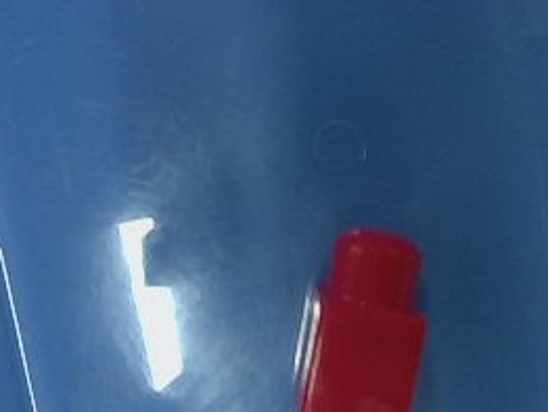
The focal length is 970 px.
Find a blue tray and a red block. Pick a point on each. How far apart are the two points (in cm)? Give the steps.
Blue tray: pixel (185, 5), depth: about 28.6 cm
Red block: pixel (362, 364), depth: about 27.6 cm
Gap across the image: about 11.7 cm
Depth gap = 28.6 - 27.6 = 1.0 cm
Distance = sqrt(gap across the image^2 + depth gap^2) = sqrt(11.7^2 + 1.0^2) = 11.7 cm
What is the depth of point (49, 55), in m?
0.284
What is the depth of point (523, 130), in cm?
30.0
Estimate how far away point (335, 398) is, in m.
0.276
